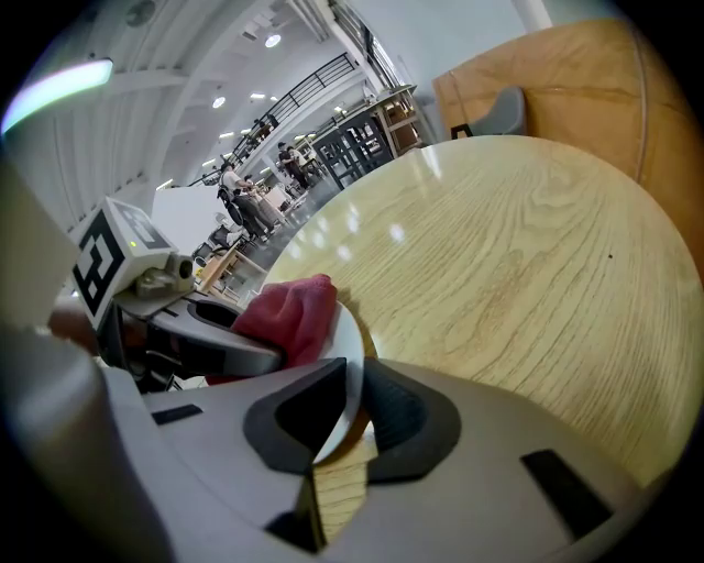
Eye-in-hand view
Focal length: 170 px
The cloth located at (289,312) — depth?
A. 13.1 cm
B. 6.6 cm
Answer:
A. 13.1 cm
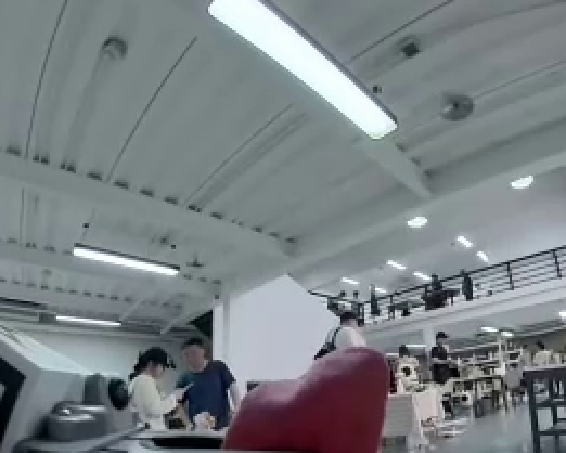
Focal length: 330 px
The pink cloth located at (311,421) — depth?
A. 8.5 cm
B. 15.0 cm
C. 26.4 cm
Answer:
B. 15.0 cm
